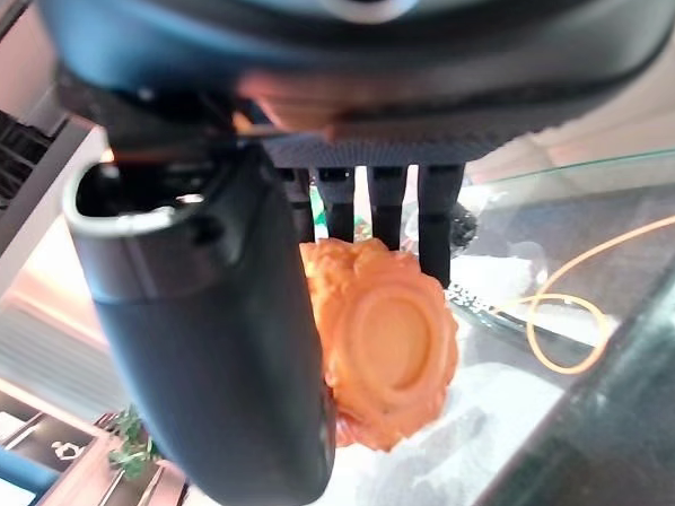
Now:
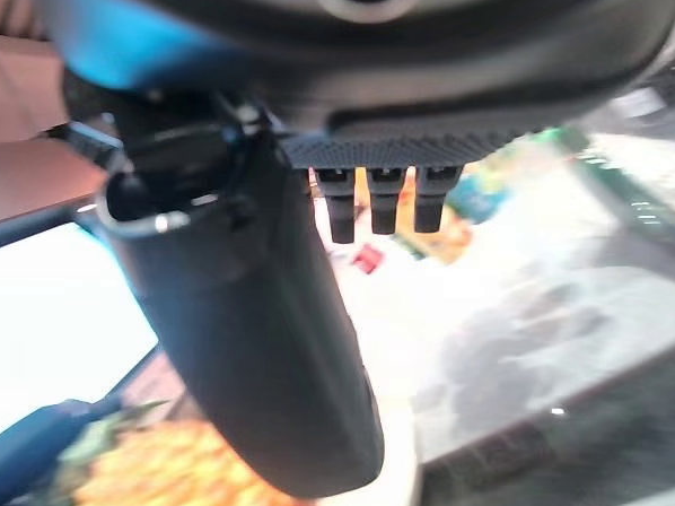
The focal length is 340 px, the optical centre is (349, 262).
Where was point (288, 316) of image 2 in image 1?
on the gripper
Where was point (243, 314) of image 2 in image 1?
on the gripper
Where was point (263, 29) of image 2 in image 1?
on the gripper
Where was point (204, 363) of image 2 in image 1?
on the gripper
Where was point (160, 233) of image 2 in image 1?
moved
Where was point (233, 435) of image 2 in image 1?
on the gripper
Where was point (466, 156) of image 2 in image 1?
on the gripper
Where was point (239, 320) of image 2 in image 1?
on the gripper
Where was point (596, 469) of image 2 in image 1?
out of view
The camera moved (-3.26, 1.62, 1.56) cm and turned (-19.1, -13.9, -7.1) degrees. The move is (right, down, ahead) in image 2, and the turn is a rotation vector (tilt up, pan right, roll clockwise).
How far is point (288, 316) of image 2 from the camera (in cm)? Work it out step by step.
Same point in image 1: it moves with the camera, so can't triangulate
Depth by eye: about 6.8 cm
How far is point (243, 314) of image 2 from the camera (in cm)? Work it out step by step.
Same point in image 1: it moves with the camera, so can't triangulate
Depth by eye: about 6.4 cm
